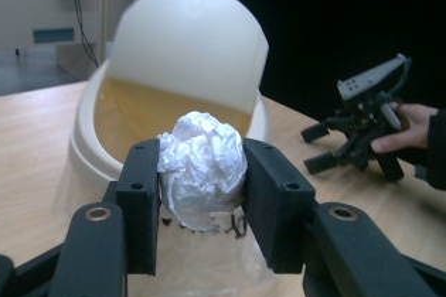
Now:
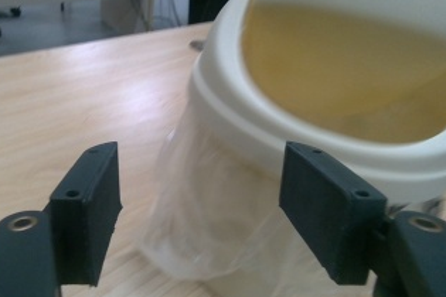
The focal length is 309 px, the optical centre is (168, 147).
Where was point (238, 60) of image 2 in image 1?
[91, 121]
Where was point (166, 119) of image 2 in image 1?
hidden
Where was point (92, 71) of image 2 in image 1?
[26, 119]
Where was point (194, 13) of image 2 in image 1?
hidden
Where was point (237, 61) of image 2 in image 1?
[89, 122]
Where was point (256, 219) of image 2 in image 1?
hidden
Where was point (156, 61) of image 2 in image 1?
hidden
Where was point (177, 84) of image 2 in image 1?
hidden
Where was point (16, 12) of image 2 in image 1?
out of view
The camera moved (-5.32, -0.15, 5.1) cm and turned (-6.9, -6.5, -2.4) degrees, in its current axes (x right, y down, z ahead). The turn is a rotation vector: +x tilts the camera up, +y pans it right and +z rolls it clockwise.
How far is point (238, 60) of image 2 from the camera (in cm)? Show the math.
Match in image 1: (91, 121)
Lens distortion: small
With the camera's turn undone = (91, 121) rotated by (6.9, 6.5, 2.4) degrees = (128, 81)
Shift in x = 128 - 238 = -110 px
Pixels from centre = 128 - 168 = -40 px
Depth = (focal length * move right - pixels from centre * move ahead) / shift = (309 * (-5.32) - (-40) * 5.1) / (-110) = (-1643.88 - (-204)) / (-110) = -1439.88 / (-110) = 13.1 cm
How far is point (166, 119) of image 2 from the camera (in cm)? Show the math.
Match in image 1: hidden, so can't triangulate
Estimated depth: about 35.4 cm
